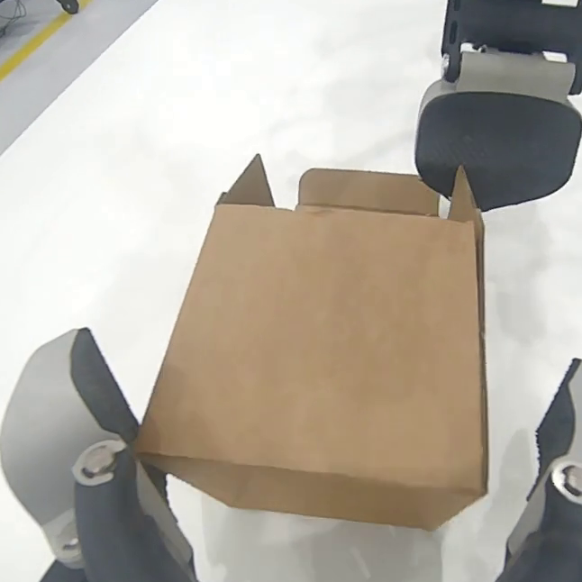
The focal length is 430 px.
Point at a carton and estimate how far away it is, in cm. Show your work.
Position in the image: (339, 266)
Endpoints: (175, 320), (483, 355)
Size in pixels = √((483 - 175)² + (355 - 320)²) = 310 px
True size ≈ 8.1 cm
Distance from the camera = focal length × true size / size in pixels = 430 × 8.1 / 310 = 11.2 cm
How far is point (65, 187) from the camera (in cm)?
26.9
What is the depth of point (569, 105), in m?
0.145
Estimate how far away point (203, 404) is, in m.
0.101
